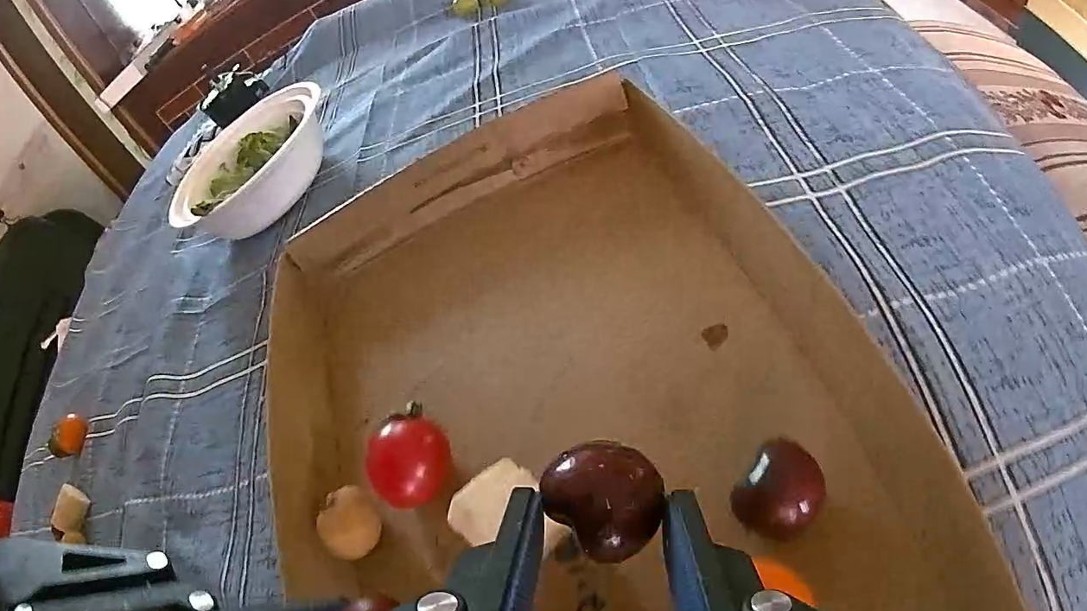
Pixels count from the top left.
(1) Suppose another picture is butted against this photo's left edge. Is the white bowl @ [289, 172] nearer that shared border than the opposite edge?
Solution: Yes.
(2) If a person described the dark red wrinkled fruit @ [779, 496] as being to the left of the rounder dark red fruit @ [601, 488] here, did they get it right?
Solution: No.
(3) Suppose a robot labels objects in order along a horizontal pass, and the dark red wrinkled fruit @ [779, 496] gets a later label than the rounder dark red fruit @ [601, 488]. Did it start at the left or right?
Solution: Left.
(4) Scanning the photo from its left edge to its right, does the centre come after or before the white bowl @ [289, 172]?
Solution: After.
